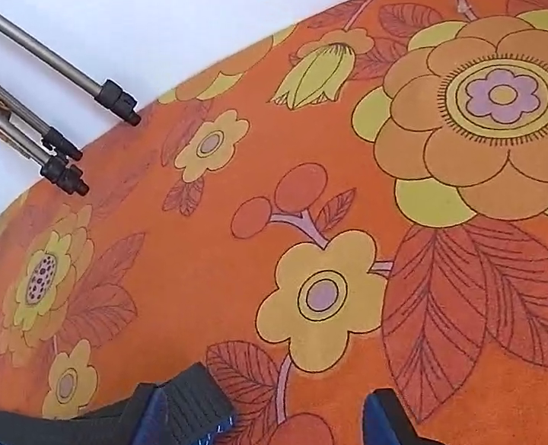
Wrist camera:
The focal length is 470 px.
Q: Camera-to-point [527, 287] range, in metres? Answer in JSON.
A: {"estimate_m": 0.163}
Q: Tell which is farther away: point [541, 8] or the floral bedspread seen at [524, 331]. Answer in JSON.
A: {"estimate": "point [541, 8]"}
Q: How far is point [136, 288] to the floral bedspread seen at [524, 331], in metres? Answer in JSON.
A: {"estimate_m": 0.238}
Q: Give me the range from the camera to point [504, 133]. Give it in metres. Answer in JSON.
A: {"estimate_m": 0.208}
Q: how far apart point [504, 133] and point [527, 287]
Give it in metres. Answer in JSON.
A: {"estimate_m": 0.083}
